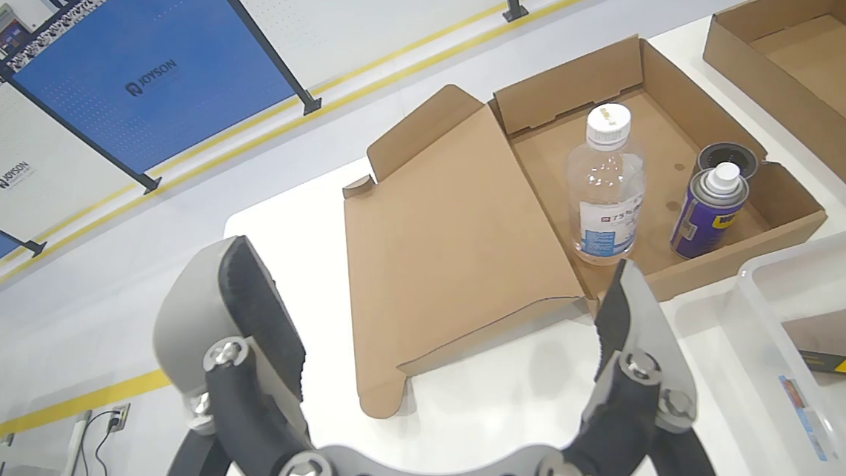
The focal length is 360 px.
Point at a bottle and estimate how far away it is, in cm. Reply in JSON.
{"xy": [606, 191], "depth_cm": 28.9}
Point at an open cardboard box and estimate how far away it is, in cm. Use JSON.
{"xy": [443, 221], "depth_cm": 44.4}
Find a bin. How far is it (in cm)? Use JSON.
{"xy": [776, 354], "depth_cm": 22.6}
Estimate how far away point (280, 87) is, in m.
2.352
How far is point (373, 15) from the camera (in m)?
2.118
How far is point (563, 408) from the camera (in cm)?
33.3
